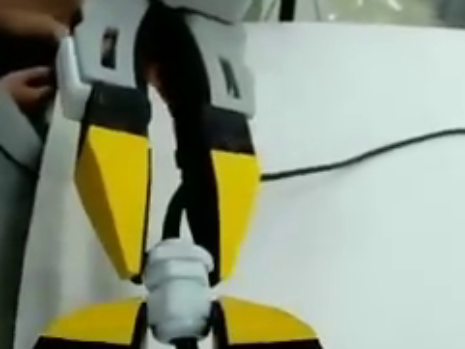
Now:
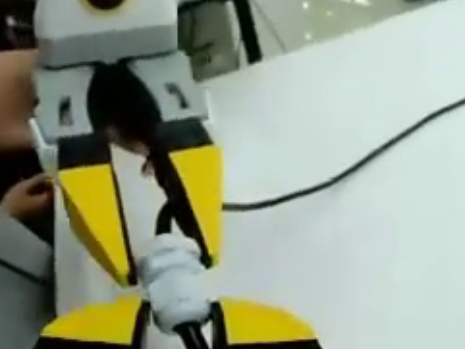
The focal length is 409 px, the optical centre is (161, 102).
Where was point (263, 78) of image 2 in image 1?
[294, 39]
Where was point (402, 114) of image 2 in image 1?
[419, 123]
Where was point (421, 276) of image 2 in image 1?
[399, 284]
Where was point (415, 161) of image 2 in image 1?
[421, 171]
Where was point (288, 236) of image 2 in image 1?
[284, 200]
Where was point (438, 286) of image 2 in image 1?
[413, 300]
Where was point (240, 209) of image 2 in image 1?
hidden
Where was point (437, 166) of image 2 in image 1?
[439, 184]
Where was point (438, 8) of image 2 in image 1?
out of view
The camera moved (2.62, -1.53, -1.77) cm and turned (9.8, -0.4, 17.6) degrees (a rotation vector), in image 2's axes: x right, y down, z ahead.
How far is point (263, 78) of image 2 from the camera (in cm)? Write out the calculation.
Same point in image 1: (294, 39)
Lens distortion: too large to triangulate
Depth ≈ 66.2 cm
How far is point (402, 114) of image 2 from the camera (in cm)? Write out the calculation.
Same point in image 1: (419, 123)
Lens distortion: too large to triangulate
Depth ≈ 45.0 cm
